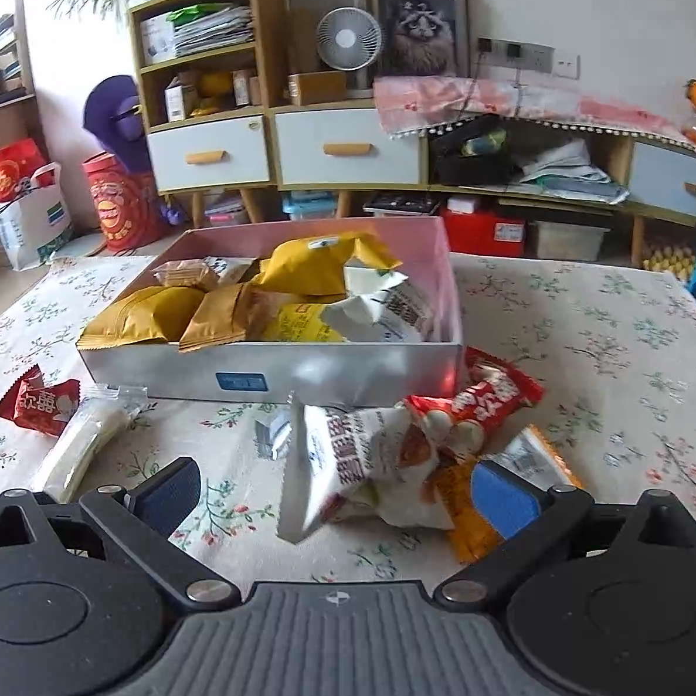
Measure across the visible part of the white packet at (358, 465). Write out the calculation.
Real size ≈ 6.8 cm
Edge pixels: (283, 472), (437, 458)
Size in the image = √((437 - 283)² + (472 - 458)²) = 155 px
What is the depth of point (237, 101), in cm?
109.6
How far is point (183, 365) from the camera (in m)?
0.26
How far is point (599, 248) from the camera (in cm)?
105.3
